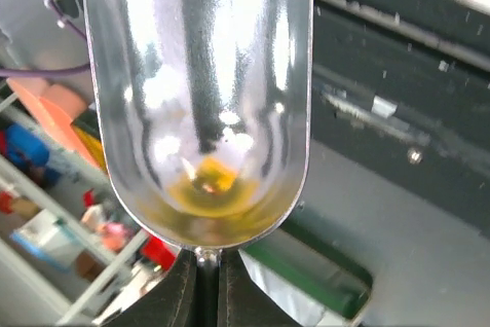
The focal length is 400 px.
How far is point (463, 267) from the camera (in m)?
0.356
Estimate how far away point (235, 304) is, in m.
0.086
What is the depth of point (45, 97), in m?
0.681
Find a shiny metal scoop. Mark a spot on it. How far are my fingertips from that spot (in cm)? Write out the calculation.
Where the fingertips would meet: at (213, 251), depth ≈ 14.9 cm
Shiny metal scoop: at (200, 31), depth ≈ 11.7 cm
Forward = object depth − fingertip depth = 11.7 − 14.9 = -3.2 cm
Right of the fingertips ≈ -0.2 cm
Down from the fingertips ≈ -6.8 cm
Total distance = √(forward² + right² + down²) = √((-3.2)² + (-0.2)² + (-6.8)²) = 7.5 cm
